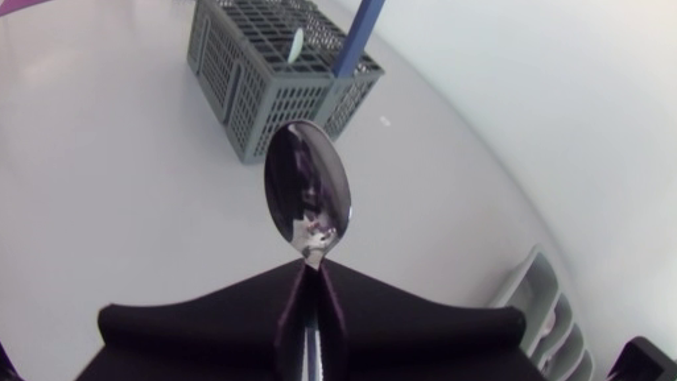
(1) Give me the depth of the surface at 193,58.
Solution: 34.2 centimetres
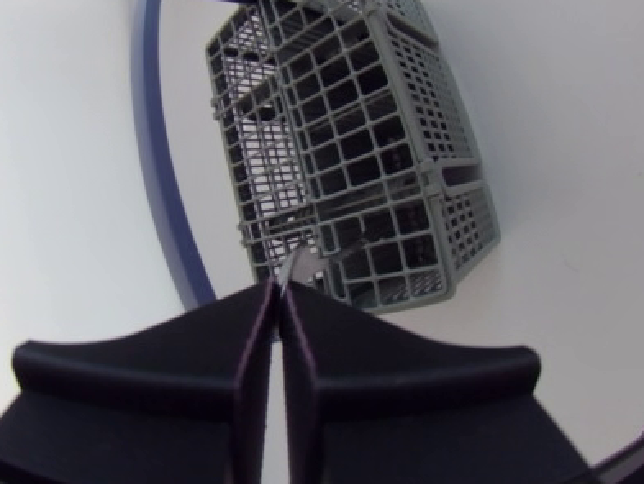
(2) Give me the depth of the basket at 351,140.
Solution: 19.6 centimetres
